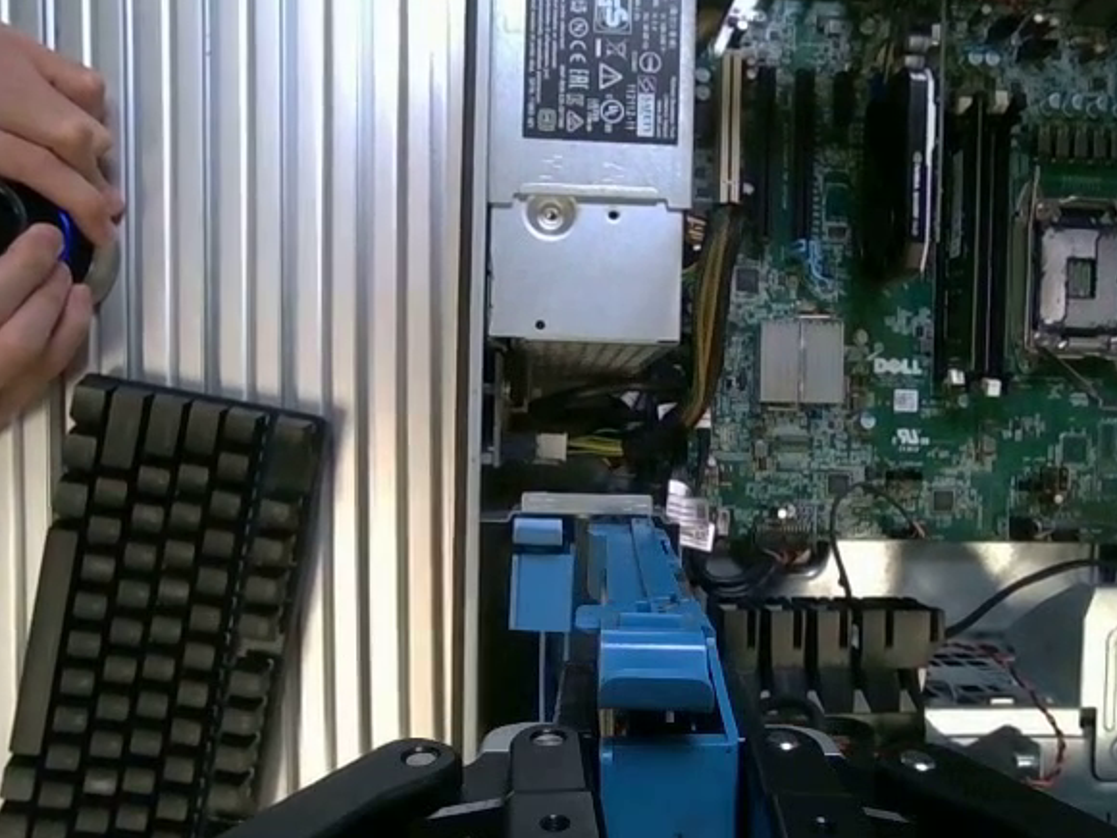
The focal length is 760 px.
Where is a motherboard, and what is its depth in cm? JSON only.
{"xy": [967, 166], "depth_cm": 39.2}
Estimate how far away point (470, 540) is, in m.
0.242
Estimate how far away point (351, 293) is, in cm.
41.1
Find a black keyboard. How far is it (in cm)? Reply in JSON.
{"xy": [183, 497], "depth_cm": 37.4}
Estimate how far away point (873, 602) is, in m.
0.351
